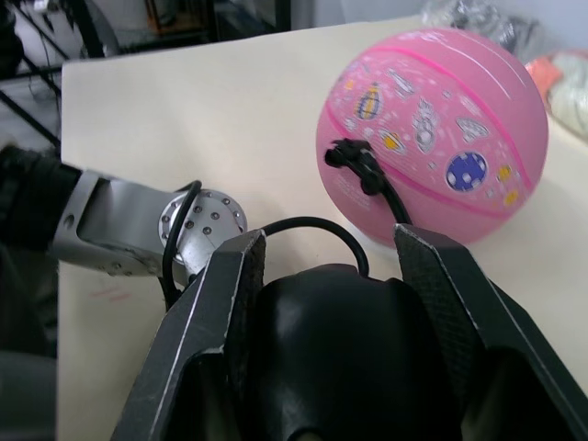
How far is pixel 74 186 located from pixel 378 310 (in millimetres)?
207

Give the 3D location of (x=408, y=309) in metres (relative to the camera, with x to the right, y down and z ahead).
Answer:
(0.024, 0.020, 0.076)

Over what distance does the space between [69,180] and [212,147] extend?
0.798 feet

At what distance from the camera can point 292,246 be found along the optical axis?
1.090 ft

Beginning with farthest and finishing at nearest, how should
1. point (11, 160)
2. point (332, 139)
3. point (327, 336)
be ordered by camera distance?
point (332, 139) > point (11, 160) > point (327, 336)

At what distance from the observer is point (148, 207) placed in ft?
0.772

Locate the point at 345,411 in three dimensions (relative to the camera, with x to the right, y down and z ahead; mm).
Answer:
(9, 33, 60)

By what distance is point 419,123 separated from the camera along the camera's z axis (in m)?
0.221

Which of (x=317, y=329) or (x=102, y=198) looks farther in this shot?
(x=102, y=198)

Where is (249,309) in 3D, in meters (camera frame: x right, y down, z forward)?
(-0.010, 0.019, 0.075)

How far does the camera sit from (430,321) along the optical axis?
0.244 ft

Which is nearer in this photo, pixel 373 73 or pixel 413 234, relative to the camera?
pixel 413 234

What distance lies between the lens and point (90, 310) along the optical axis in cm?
28.7

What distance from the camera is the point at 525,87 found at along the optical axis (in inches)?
9.10

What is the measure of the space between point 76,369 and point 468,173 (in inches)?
11.82

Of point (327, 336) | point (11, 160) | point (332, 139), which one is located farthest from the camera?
point (332, 139)

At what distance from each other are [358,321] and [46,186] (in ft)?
0.682

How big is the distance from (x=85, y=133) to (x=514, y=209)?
492 millimetres

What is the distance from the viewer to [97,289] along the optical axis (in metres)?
0.300

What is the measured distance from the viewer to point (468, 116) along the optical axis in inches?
8.48

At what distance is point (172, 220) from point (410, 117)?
0.535ft

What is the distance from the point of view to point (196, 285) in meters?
0.069

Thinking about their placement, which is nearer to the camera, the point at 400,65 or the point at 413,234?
the point at 413,234
